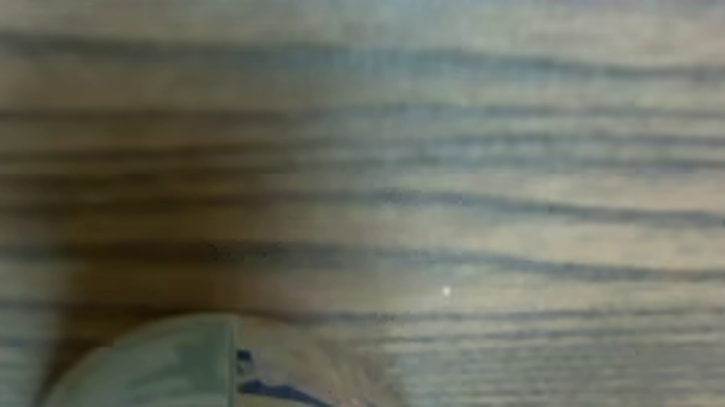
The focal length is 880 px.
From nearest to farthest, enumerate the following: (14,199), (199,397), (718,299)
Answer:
1. (199,397)
2. (14,199)
3. (718,299)

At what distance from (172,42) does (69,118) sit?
0.064ft

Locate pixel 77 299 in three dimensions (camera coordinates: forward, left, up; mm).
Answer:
(137, 46, -15)

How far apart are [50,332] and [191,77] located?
0.152 ft

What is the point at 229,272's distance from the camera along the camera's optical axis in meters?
0.140

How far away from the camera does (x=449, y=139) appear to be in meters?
0.142

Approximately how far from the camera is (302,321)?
0.143m

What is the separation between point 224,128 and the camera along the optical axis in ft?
0.448

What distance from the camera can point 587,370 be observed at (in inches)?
5.96

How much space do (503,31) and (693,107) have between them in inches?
1.32

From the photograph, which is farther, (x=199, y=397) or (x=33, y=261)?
(x=33, y=261)

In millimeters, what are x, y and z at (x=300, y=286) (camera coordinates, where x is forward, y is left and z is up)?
(142, 10, -14)

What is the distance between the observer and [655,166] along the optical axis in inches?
5.82

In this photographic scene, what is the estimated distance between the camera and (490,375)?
0.488ft

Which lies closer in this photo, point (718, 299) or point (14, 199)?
point (14, 199)

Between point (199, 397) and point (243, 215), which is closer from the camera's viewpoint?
point (199, 397)

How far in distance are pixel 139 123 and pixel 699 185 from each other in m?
0.090

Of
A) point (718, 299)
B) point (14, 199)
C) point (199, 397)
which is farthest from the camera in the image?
point (718, 299)

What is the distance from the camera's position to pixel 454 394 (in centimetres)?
14.8

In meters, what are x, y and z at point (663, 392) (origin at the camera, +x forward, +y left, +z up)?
(0.154, -0.052, -0.033)

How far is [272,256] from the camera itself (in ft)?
0.460

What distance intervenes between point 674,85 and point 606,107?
0.037 ft

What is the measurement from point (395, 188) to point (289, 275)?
0.022 metres
